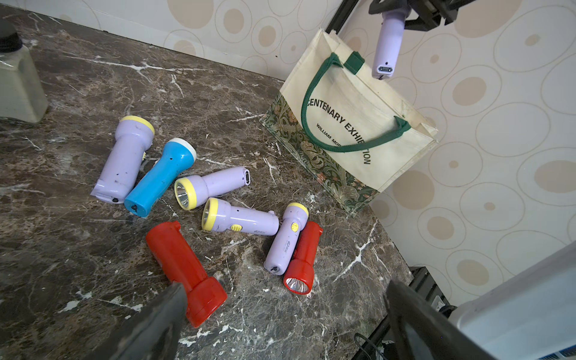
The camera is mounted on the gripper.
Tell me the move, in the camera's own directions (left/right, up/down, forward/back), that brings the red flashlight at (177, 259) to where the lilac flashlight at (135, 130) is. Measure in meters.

0.087 left / 0.155 up / 0.049 forward

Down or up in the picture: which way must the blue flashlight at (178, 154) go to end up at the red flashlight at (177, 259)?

down

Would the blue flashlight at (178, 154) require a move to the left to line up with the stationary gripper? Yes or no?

no

